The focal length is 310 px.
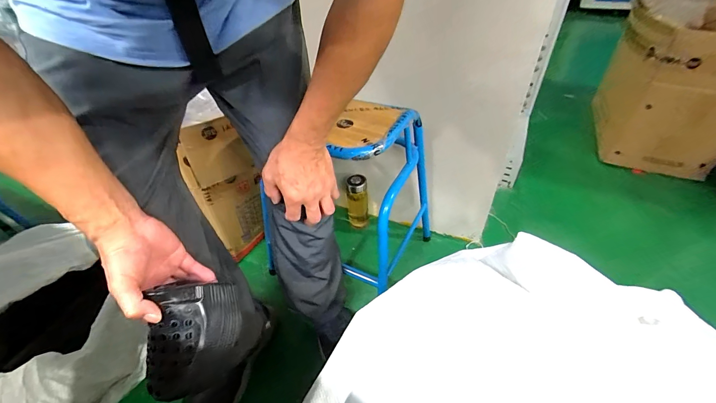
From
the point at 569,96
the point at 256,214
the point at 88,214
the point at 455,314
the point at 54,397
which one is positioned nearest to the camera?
the point at 88,214

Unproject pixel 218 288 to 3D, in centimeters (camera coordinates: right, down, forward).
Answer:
(-19.4, 12.1, 42.8)

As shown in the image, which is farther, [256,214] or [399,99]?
[399,99]

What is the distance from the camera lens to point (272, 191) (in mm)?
475

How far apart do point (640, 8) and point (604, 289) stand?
1.829 m

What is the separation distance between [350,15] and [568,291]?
1.505 ft

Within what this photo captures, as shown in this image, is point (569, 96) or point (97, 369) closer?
point (97, 369)

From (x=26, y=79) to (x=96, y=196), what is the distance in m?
0.124

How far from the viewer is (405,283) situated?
0.512 m

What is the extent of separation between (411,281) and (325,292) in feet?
0.883

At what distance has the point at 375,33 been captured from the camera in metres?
0.331

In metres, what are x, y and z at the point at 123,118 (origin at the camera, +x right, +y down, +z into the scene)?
(-0.313, -0.111, 0.412)

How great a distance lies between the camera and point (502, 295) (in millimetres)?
440

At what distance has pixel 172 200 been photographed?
50.3 cm

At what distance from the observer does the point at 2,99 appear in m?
0.277

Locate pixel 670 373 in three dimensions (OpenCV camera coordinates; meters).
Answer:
(0.376, 0.207, 0.370)

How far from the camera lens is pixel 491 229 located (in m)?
1.110

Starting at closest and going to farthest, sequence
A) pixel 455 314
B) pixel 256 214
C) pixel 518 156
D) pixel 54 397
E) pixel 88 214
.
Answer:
pixel 88 214
pixel 455 314
pixel 54 397
pixel 256 214
pixel 518 156

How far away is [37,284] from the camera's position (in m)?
0.727

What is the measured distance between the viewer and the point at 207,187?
2.654 feet

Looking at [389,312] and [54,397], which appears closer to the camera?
[389,312]

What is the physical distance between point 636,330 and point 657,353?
3.1 cm

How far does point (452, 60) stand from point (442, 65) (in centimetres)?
4.5
